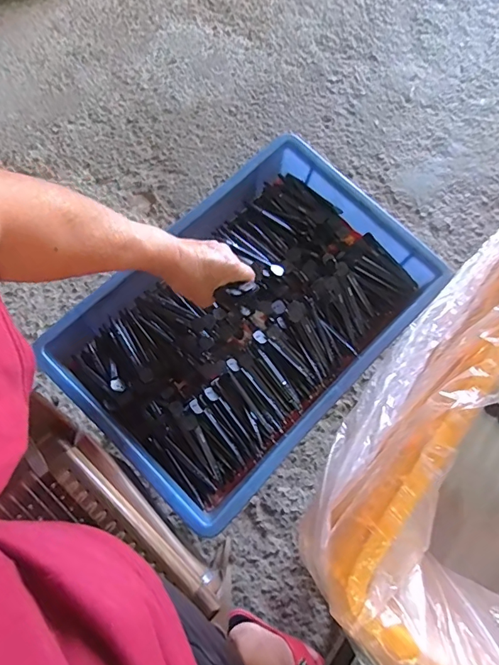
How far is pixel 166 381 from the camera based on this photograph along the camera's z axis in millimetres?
547

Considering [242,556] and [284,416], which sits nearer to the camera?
[284,416]

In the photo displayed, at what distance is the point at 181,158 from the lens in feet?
3.370

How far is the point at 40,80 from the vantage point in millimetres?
1059

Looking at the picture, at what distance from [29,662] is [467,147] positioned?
1.193 m

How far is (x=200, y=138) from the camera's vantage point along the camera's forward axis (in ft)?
3.412

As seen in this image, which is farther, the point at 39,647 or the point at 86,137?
the point at 86,137

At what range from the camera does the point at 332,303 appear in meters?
0.578

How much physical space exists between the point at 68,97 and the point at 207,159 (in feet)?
1.205

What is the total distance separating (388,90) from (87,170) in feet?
2.395

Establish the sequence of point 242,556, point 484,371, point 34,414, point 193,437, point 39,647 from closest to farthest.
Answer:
point 39,647 → point 484,371 → point 34,414 → point 193,437 → point 242,556

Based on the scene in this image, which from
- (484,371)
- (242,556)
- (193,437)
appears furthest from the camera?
(242,556)

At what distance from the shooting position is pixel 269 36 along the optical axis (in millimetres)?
1118

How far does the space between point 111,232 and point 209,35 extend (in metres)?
0.998

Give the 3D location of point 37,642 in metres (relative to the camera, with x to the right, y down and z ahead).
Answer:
(-0.092, 0.134, 0.188)

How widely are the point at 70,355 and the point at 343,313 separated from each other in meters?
0.347

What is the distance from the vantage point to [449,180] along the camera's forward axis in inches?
40.29

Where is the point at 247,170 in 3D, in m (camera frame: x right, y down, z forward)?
(-0.003, -0.207, 0.576)

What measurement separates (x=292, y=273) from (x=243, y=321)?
9.1 centimetres

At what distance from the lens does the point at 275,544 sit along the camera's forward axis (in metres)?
0.805

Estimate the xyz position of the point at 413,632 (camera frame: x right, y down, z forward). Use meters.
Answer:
(0.102, 0.188, 0.278)

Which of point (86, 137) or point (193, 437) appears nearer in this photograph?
point (193, 437)

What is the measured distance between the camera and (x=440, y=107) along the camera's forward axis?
1.077 metres
